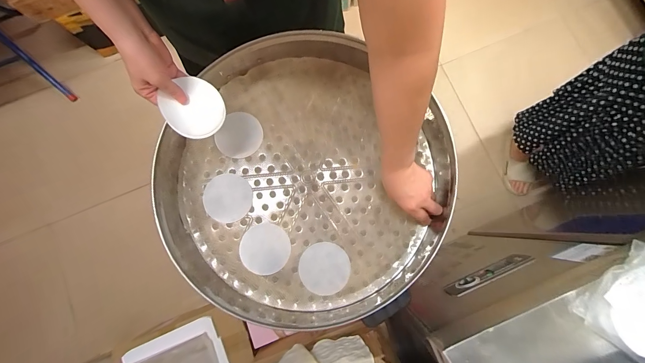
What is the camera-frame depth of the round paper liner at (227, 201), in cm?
54.4
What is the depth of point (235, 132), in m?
0.556
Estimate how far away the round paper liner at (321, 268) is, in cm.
51.4
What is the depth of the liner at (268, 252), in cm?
51.9
